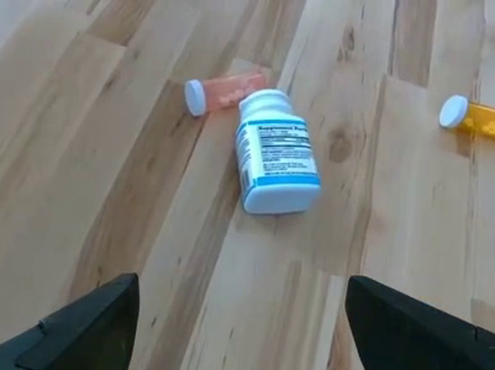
Q: What's the depth of the small pink bottle at <225, 91> in this frame, in meters? Just the number.
A: 0.323
Q: The gripper should point straight at the small pink bottle at <225, 91>. How far must it move in each in-plane direction, in meters? Just the number. Count right and down as positive.
A: [-0.003, -0.046]
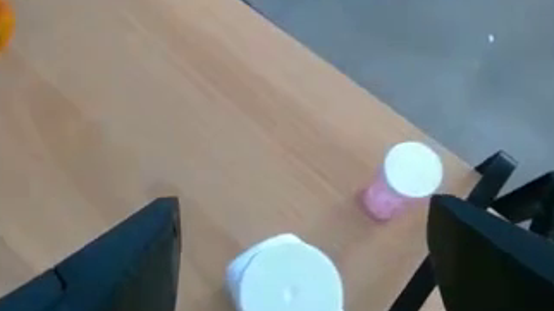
Q: What's the depth of the white bottle at <288, 299> in this frame, in meters? Just the number.
A: 0.208
Q: The gripper should point straight at the white bottle at <288, 299>. How far must it move in each in-plane direction, in meters? Just the number. Count right and down as positive.
A: [-0.001, 0.079]
